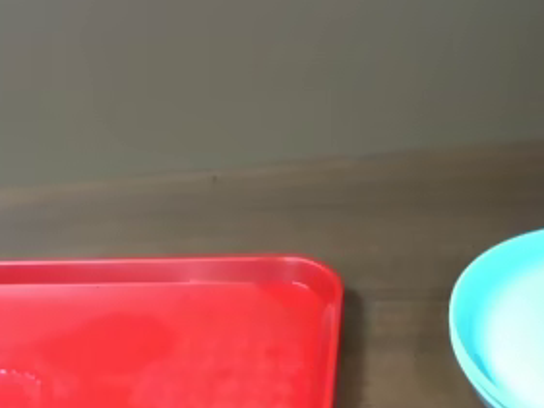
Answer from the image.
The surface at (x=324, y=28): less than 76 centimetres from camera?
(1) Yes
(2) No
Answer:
1
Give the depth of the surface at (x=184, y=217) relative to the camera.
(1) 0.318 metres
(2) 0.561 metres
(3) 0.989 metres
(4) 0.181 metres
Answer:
2
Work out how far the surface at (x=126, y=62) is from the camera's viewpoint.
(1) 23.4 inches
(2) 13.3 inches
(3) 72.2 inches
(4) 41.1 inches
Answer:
1
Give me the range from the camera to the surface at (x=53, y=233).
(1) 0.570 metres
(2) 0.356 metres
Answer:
1
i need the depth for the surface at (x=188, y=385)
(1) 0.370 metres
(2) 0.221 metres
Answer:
1
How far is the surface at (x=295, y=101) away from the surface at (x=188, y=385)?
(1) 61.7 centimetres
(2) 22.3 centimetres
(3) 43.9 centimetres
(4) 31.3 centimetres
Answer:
4
